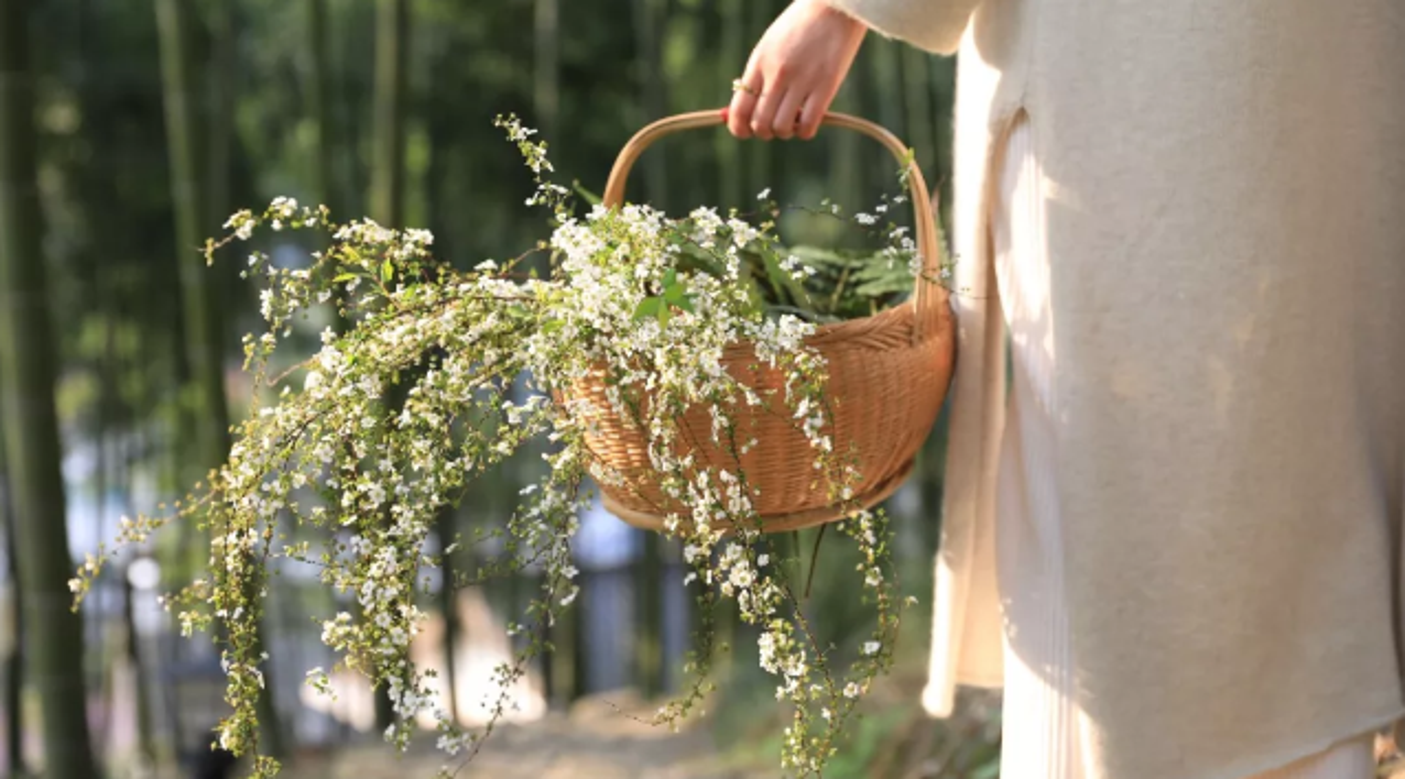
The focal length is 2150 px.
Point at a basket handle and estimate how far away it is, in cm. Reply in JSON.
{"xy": [831, 119], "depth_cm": 165.7}
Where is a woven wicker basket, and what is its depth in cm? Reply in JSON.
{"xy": [859, 388], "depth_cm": 156.6}
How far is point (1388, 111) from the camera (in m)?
1.499
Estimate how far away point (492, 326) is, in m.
1.535
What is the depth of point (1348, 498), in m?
1.493
